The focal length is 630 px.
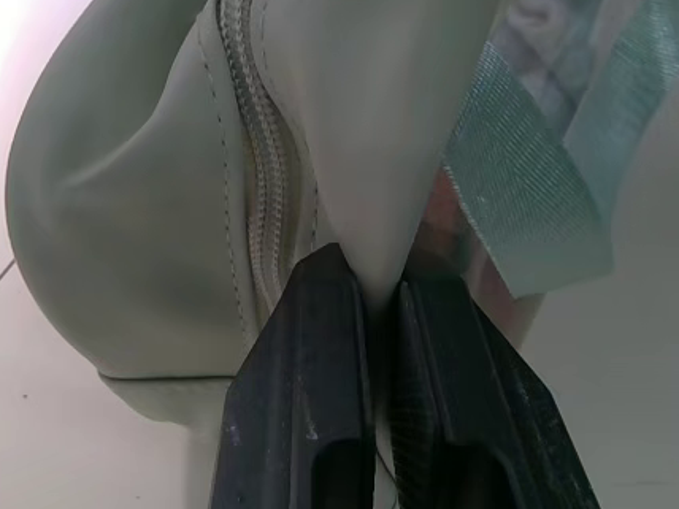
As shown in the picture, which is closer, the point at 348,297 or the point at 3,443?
the point at 348,297

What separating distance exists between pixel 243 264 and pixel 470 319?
5.1 centimetres

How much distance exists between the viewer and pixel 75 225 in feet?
0.360

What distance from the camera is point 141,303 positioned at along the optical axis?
0.121m

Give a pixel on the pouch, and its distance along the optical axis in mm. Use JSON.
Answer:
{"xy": [134, 202], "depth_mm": 106}

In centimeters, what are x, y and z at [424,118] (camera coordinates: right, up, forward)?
(1.1, 1.7, 7.9)

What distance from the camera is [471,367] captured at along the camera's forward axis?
70 millimetres

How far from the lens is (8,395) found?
8.53 inches

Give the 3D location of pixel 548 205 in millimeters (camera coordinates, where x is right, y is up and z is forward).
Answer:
(37, 9, 113)

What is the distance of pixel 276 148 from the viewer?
0.326 ft

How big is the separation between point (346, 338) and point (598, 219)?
0.235 ft

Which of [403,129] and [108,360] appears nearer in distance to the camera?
[403,129]

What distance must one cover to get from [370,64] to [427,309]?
3.4cm

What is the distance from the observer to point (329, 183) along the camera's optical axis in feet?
0.288

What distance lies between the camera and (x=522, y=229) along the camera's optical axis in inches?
4.58

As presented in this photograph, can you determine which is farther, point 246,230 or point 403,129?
point 246,230

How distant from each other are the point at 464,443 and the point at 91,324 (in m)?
0.088

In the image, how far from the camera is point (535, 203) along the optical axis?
0.112m
